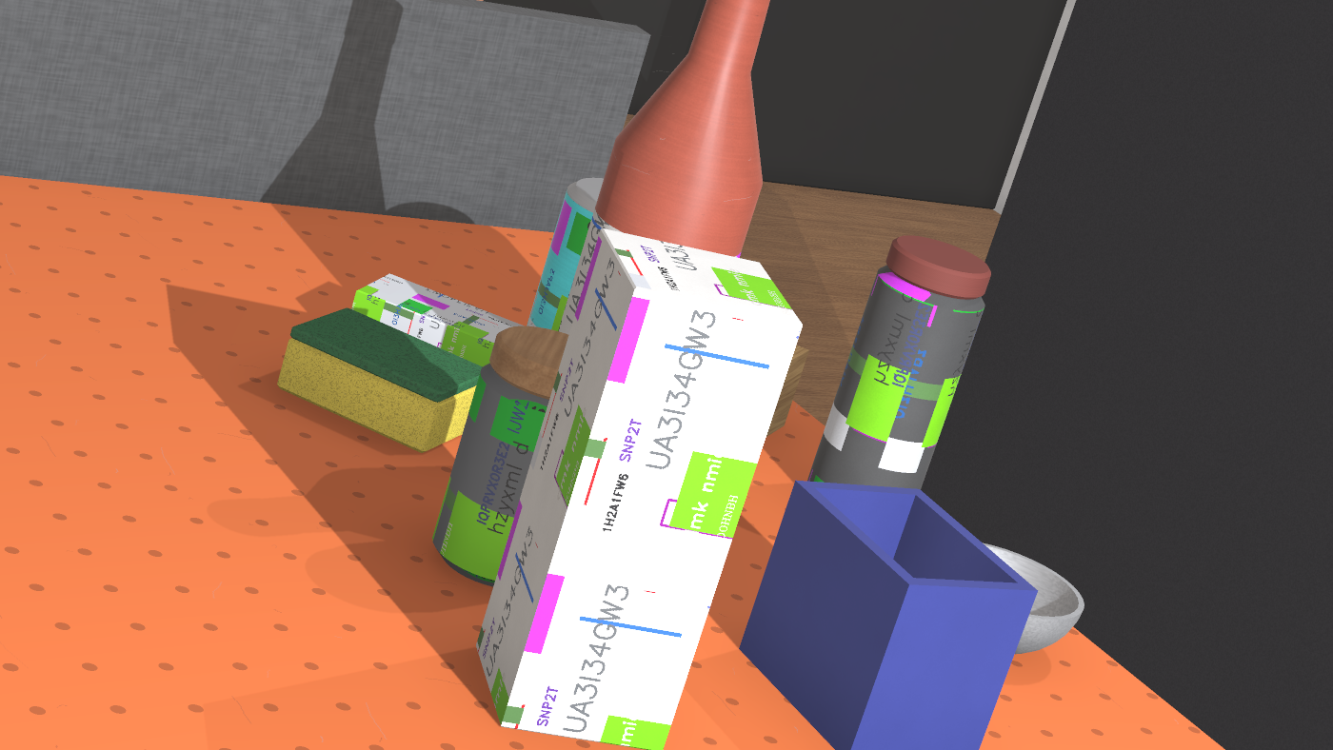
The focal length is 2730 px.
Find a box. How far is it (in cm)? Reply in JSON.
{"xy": [634, 490], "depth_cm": 111.1}
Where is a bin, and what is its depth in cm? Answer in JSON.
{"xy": [885, 622], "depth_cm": 119.1}
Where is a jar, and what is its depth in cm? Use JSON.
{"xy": [903, 365], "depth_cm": 145.1}
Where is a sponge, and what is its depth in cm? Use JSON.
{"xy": [380, 378], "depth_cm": 139.6}
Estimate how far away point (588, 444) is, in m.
1.099
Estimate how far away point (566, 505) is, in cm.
111.1
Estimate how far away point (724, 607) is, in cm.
132.5
